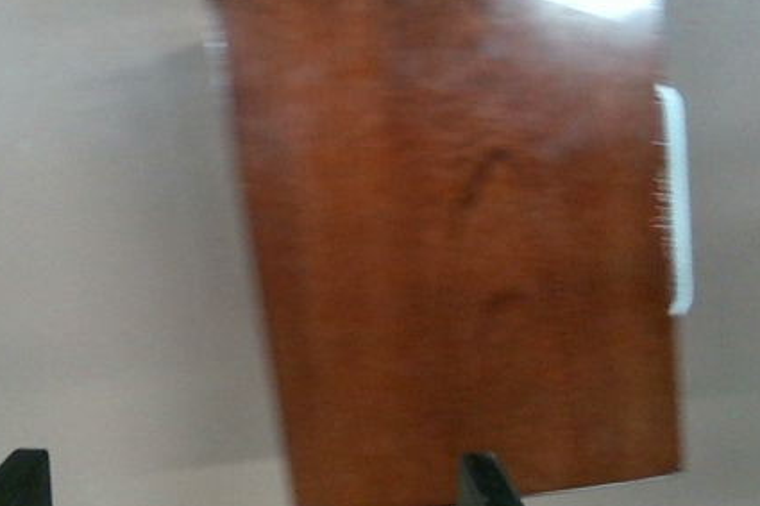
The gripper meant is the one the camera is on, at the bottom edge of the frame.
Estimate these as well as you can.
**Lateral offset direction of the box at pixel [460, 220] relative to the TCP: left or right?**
Right.

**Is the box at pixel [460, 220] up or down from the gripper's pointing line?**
Up.

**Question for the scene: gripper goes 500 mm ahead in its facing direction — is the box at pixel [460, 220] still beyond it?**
No.

